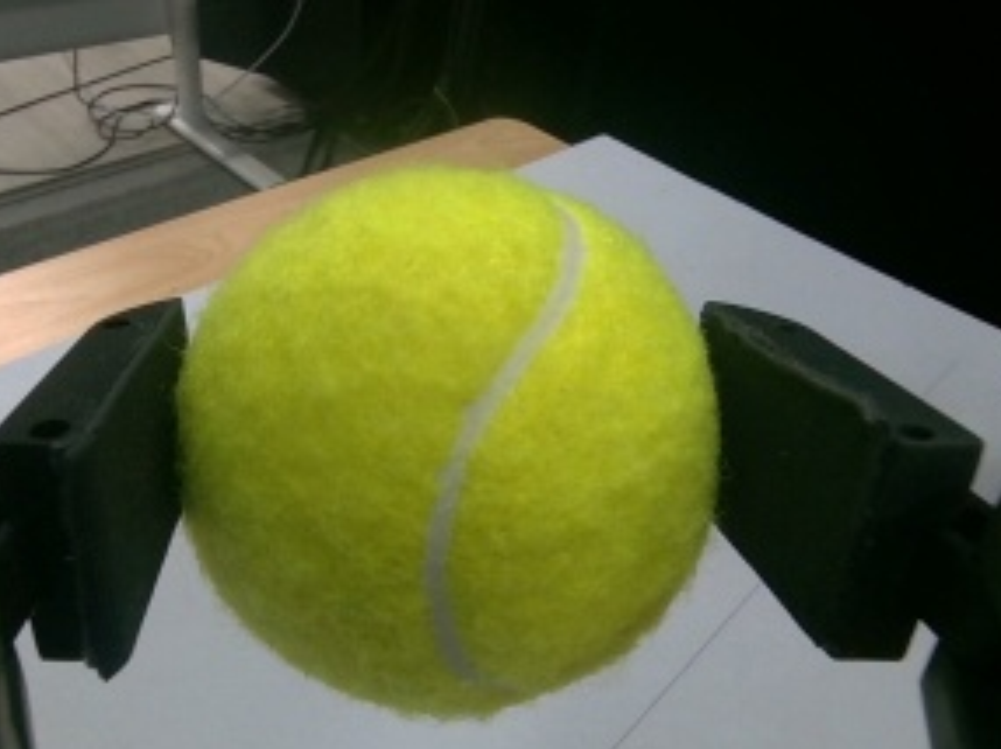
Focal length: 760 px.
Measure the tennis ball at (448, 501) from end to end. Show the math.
Actual size ≈ 6.7 cm
Endpoints: (448, 169), (448, 715)
Size in the image = 715 - 169 = 546 px
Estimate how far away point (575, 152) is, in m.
0.592
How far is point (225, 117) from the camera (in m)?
2.108
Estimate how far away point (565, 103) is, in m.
1.564
